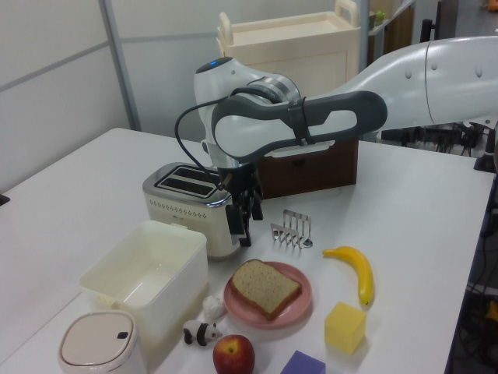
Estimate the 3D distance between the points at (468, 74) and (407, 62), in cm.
7.5
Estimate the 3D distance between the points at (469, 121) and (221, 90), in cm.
37.1
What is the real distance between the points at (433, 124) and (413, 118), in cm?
3.5
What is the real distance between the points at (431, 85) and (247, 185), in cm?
37.7
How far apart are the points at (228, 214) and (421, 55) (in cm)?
42.1
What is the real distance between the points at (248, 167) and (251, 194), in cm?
8.1
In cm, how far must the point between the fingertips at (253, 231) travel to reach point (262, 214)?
4.6
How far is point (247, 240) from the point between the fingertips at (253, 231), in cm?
5.3
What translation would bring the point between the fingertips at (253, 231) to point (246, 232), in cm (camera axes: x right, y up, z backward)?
-1.4, 0.4, 6.0
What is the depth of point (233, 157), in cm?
71.1
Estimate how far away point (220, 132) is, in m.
0.69
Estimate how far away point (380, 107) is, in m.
0.61
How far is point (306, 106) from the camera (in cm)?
63.5
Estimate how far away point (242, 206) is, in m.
0.88
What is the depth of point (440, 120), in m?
0.62
